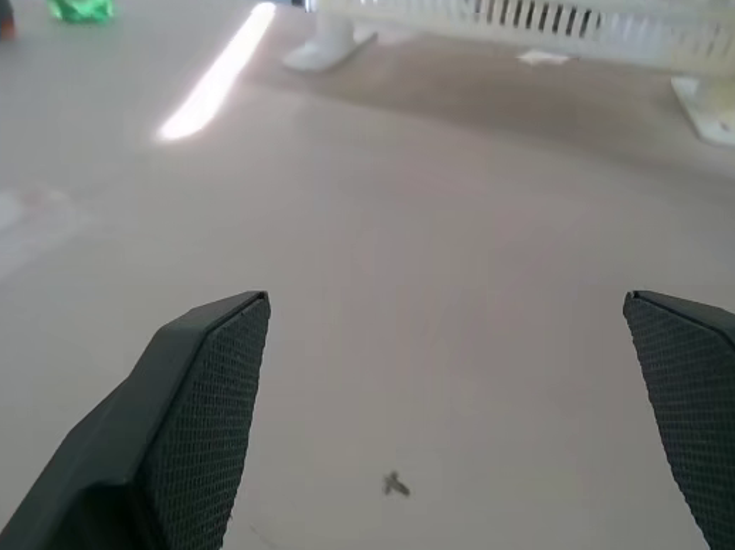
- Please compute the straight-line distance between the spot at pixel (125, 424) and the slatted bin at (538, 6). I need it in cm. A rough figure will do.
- Close to 39 centimetres.
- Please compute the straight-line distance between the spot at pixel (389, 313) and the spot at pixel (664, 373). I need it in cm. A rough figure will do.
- Close to 14 centimetres.
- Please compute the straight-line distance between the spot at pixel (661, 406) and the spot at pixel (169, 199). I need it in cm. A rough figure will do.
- Close to 26 centimetres.
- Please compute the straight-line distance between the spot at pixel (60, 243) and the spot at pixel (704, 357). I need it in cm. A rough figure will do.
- Close to 26 centimetres.
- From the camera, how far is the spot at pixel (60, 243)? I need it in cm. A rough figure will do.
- About 26 centimetres.
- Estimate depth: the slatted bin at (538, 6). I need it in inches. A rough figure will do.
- The camera is 14 inches from the slatted bin at (538, 6).
